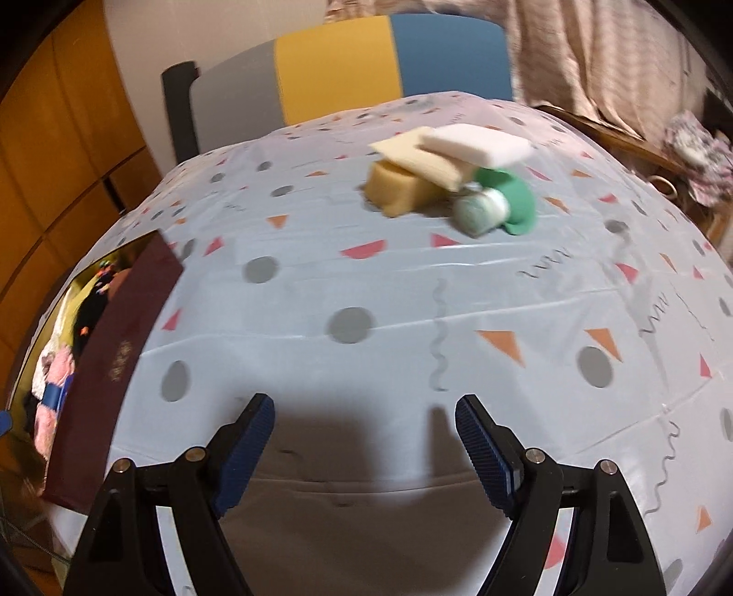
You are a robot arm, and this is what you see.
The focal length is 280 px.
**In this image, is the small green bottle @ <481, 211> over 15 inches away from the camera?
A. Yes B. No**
B

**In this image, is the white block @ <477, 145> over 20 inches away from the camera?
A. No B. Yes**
A

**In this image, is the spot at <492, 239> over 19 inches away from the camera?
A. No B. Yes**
A

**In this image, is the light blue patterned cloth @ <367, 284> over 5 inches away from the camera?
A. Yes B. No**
A

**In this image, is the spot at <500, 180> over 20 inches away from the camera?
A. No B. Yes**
A

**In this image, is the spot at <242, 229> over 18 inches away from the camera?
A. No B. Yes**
A

